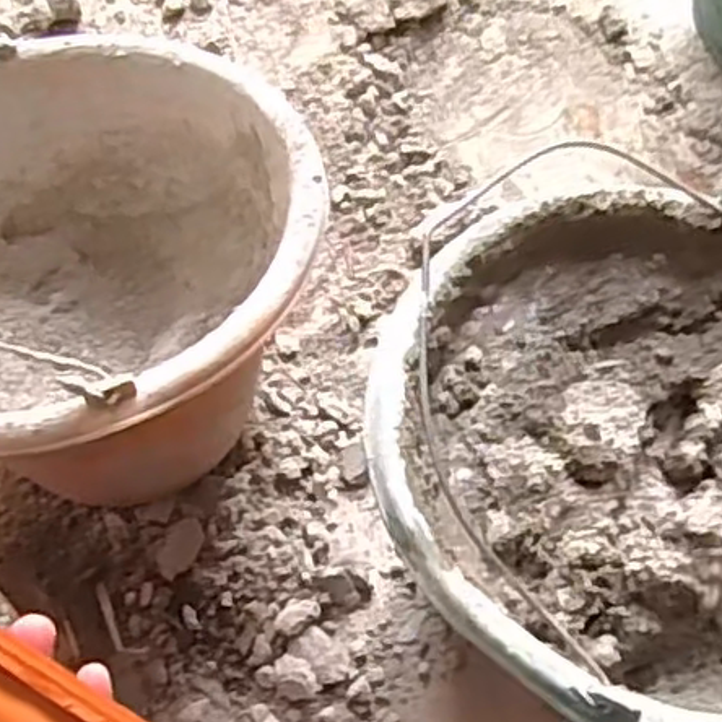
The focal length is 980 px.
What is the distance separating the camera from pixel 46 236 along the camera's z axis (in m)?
0.59

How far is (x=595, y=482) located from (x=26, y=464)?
1.060 ft

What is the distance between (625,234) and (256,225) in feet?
0.65

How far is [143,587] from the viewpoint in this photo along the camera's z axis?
0.55 metres

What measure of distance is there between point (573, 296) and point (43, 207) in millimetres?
314

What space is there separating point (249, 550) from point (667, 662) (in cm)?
23.5

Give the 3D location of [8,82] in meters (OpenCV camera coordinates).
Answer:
(-0.189, -0.148, 0.524)

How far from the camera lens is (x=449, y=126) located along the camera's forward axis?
2.447 ft

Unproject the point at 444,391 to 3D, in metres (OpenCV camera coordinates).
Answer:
(0.040, 0.016, 0.479)

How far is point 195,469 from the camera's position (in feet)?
1.85

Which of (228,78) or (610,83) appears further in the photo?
(610,83)

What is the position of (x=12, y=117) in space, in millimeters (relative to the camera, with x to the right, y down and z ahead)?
(-194, -134, 542)

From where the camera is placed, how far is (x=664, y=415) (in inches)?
19.58

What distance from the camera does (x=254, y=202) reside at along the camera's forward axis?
21.39 inches

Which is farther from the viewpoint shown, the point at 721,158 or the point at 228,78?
the point at 721,158

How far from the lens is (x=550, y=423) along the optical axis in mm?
466

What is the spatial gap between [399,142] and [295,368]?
0.20 m

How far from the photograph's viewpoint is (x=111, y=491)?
567mm

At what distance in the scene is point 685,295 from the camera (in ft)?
1.70

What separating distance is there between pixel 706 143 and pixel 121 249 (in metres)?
0.44
